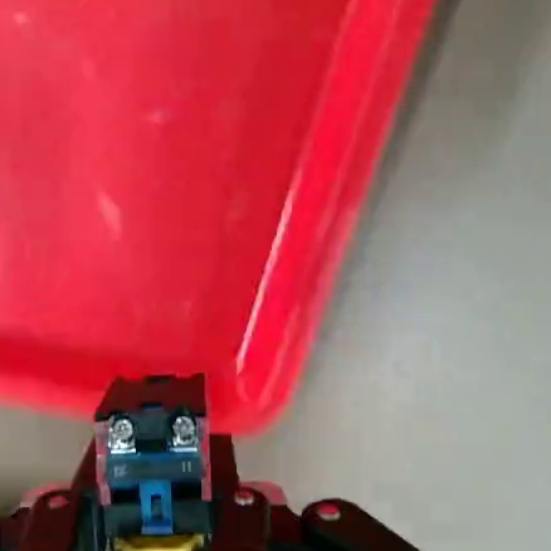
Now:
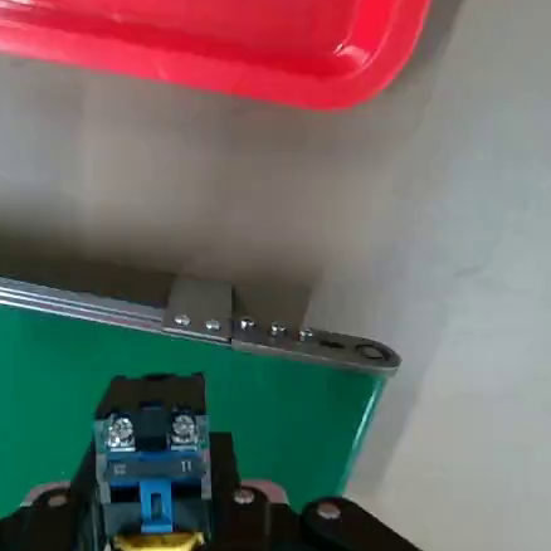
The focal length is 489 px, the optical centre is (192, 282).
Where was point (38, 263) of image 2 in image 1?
out of view
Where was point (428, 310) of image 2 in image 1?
hidden
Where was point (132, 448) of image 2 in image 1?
moved
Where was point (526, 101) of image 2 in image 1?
[384, 403]
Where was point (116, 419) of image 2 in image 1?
moved
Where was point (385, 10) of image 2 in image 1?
[267, 365]
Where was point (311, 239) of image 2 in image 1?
hidden
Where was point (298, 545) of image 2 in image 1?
on the gripper
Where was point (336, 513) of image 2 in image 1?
on the gripper
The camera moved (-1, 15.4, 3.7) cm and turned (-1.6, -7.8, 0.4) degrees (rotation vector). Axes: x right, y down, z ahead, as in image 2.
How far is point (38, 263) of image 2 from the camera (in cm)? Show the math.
In image 1: out of view, so can't triangulate
Depth ≈ 30.1 cm
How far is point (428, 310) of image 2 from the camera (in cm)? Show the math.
In image 1: hidden, so can't triangulate
Depth ≈ 28.7 cm
